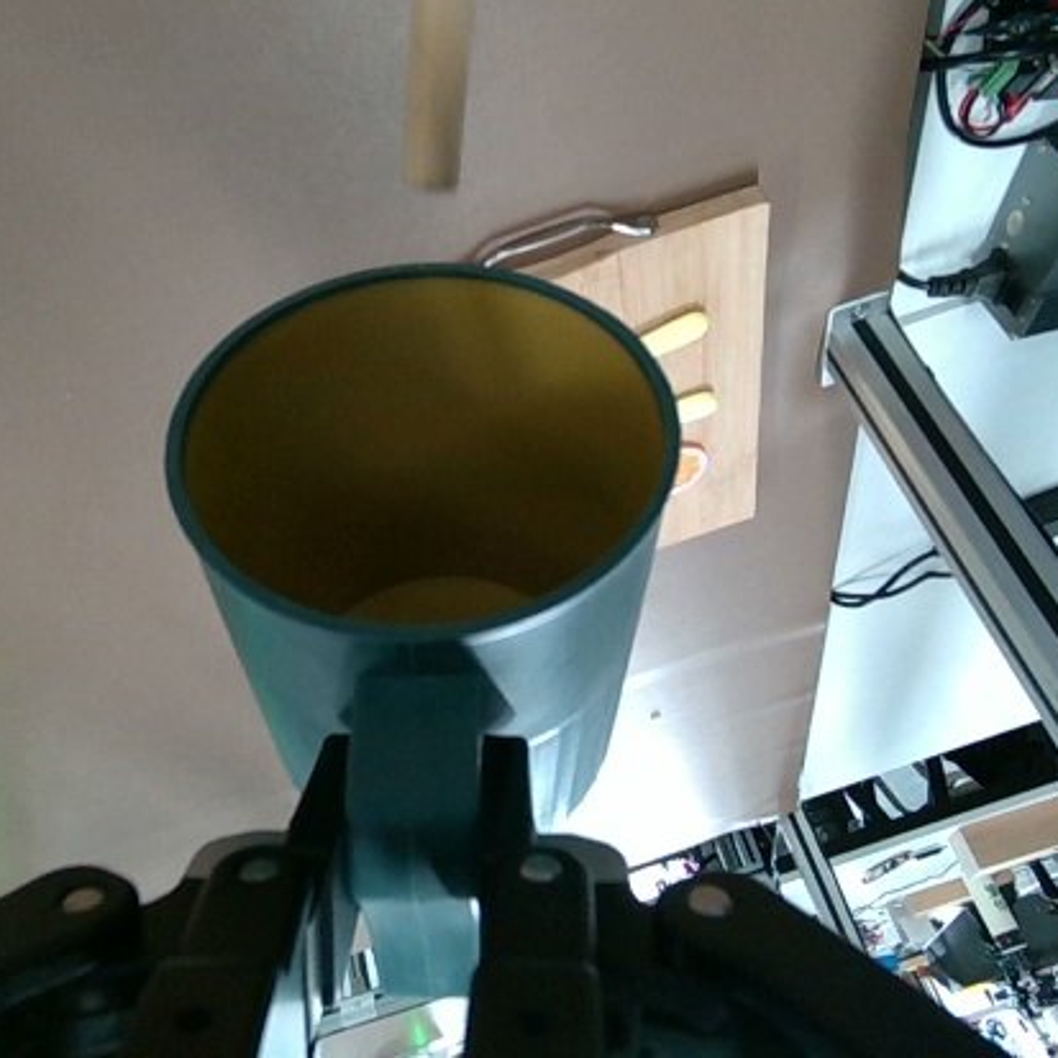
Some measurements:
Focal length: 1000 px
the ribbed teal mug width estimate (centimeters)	6.9
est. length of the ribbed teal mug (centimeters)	10.1
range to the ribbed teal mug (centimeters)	19.3
